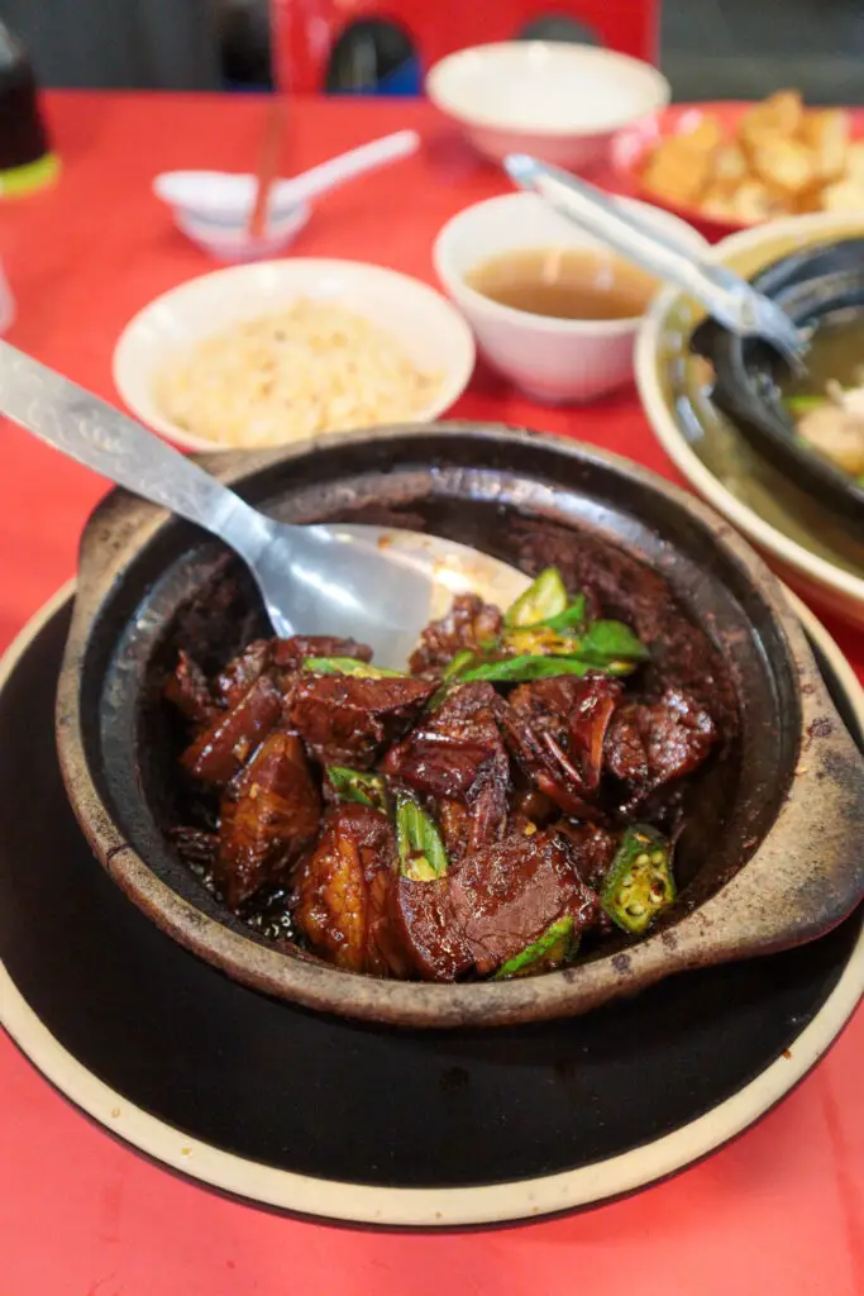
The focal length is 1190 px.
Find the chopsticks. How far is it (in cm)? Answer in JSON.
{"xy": [267, 166], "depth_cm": 53.6}
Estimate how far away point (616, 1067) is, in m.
0.257
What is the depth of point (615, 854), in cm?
29.2
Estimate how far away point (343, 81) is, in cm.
70.8
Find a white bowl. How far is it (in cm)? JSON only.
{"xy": [276, 291], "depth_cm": 47.9}
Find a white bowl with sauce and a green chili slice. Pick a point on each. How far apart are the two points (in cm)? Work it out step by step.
White bowl with sauce: pixel (549, 286), depth ≈ 47.1 cm
Green chili slice: pixel (542, 667), depth ≈ 31.4 cm
Gap in the image plane ≈ 14.9 cm
Depth gap = 47.1 - 31.4 = 15.7 cm
Distance = √(gap in the image plane² + depth gap²) = √(14.9² + 15.7²) = 21.6 cm
